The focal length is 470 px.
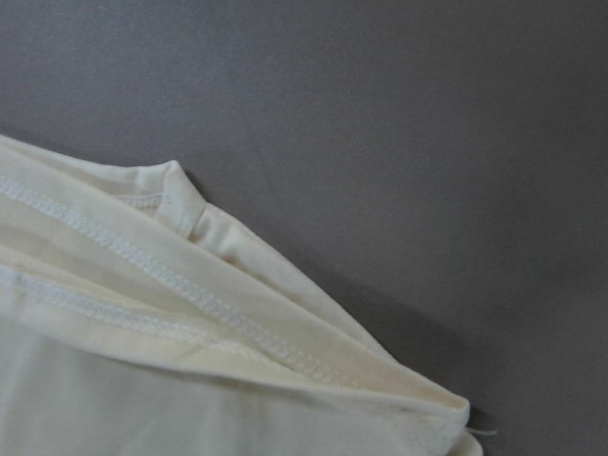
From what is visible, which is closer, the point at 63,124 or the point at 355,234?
the point at 355,234

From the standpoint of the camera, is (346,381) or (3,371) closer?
(346,381)

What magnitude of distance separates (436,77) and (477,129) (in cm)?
2.5

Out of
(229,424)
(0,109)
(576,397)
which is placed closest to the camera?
(576,397)

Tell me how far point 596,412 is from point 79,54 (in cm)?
23.9

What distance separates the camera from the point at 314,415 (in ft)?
0.570

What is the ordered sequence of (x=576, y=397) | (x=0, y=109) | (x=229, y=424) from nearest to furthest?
(x=576, y=397), (x=229, y=424), (x=0, y=109)

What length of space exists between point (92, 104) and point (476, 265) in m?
0.164

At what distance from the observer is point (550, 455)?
0.525 ft

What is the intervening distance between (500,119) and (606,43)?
0.044 m

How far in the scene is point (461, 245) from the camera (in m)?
0.169

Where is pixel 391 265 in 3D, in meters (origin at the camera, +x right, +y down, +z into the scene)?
(0.032, 0.014, 0.172)

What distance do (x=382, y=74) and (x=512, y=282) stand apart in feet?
0.292

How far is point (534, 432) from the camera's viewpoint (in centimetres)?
16.1

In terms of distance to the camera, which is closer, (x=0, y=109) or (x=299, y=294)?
(x=299, y=294)

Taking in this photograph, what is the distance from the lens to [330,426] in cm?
17.2

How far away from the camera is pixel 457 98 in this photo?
0.561 ft

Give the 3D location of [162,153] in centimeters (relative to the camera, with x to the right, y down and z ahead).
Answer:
(-5.7, -3.0, 19.0)

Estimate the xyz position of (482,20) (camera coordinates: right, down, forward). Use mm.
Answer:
(65, -75, 171)

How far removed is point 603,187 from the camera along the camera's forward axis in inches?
6.35

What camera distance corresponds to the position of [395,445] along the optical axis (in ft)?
0.551

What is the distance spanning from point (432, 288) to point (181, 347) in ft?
0.319

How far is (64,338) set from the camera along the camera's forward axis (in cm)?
19.2
